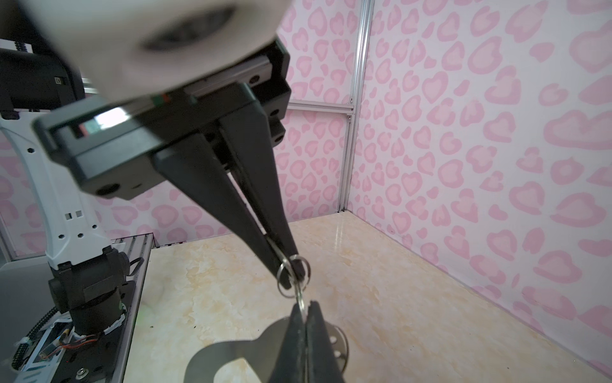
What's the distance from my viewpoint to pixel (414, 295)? 50.3 cm
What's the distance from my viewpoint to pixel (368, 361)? 36.0 cm
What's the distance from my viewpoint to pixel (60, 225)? 29.7 cm
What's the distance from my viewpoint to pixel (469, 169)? 54.7 cm
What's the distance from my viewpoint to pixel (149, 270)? 52.4 cm
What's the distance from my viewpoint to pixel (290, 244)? 10.4 cm
